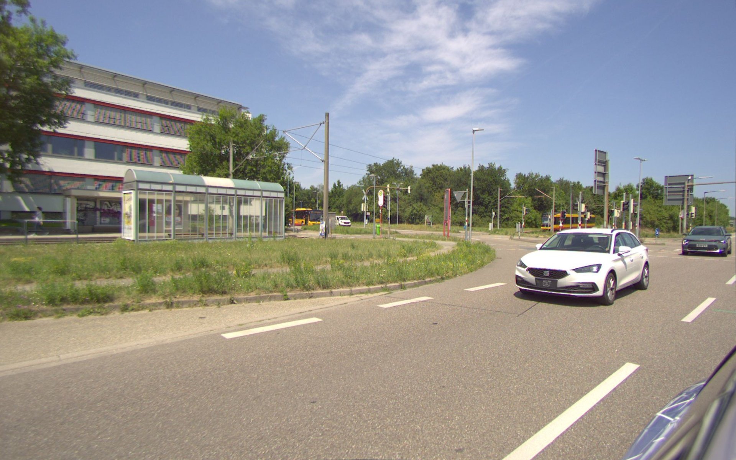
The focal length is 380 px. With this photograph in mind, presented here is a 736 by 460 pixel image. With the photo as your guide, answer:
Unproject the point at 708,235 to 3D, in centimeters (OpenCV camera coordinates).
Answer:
(1796, 51, 1978)

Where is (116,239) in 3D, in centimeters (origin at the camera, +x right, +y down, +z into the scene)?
(-909, 47, 1403)

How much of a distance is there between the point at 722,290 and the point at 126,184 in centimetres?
1929

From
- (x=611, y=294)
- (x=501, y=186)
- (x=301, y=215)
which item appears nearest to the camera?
(x=611, y=294)

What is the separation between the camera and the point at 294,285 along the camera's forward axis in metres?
7.91

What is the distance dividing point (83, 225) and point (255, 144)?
1311 centimetres

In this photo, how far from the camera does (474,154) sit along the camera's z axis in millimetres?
23323

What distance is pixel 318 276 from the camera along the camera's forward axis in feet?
26.7

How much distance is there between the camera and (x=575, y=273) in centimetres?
722

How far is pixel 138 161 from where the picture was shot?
3648 centimetres

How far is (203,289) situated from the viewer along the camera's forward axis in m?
7.03

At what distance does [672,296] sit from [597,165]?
2195cm

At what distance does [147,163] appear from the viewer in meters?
37.0

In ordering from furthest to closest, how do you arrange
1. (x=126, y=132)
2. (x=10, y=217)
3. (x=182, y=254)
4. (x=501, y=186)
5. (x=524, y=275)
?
(x=501, y=186) → (x=126, y=132) → (x=10, y=217) → (x=182, y=254) → (x=524, y=275)

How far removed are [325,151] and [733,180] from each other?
3961cm

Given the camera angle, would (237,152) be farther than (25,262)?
Yes

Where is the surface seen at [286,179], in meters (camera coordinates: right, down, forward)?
(-10.99, -6.34, 54.66)

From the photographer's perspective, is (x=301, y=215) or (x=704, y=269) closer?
(x=704, y=269)

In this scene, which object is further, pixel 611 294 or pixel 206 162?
pixel 206 162

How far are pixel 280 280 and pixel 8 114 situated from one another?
22686mm

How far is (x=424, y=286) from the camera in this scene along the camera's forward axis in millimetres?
9456

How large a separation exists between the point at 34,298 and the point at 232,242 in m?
10.4

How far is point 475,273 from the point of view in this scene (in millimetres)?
11940
